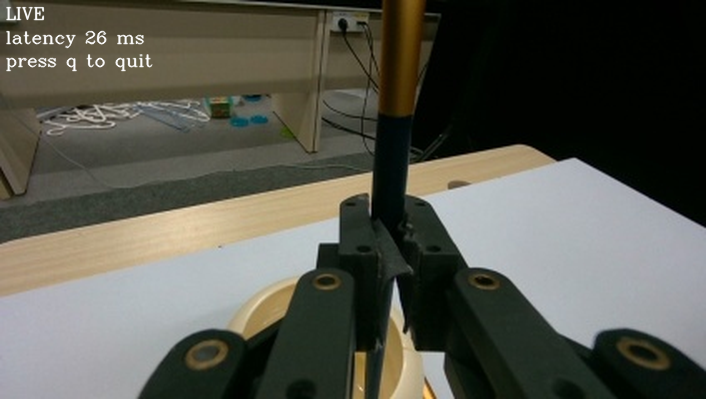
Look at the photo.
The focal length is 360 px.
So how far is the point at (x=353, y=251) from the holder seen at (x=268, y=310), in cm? 13.2 centimetres
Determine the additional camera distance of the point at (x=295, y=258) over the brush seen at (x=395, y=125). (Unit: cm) 26.0 centimetres
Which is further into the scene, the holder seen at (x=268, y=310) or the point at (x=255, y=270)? the point at (x=255, y=270)
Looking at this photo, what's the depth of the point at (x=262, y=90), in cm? 157.5 centimetres
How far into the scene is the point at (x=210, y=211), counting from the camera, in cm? 42.4 centimetres
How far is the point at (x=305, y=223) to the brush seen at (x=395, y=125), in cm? 34.6 centimetres
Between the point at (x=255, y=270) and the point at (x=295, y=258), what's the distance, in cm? 3.9 centimetres
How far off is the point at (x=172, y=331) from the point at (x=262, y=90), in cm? 144.7 centimetres
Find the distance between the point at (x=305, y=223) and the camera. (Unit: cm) 42.7 centimetres
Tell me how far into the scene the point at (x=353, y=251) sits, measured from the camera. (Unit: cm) 8.2 centimetres
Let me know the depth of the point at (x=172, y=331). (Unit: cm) 27.4 centimetres
